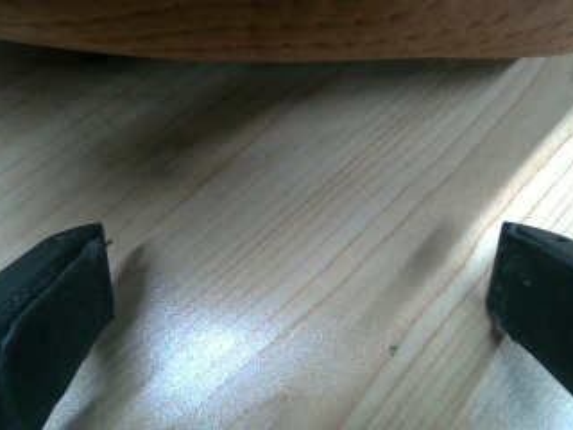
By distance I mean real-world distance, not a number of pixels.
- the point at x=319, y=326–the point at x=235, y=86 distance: 8 centimeters
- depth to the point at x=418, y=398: 9 centimeters
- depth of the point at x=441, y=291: 10 centimeters
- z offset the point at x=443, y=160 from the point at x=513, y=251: 4 centimeters
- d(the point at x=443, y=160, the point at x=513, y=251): 5 centimeters
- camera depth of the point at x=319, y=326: 10 centimeters
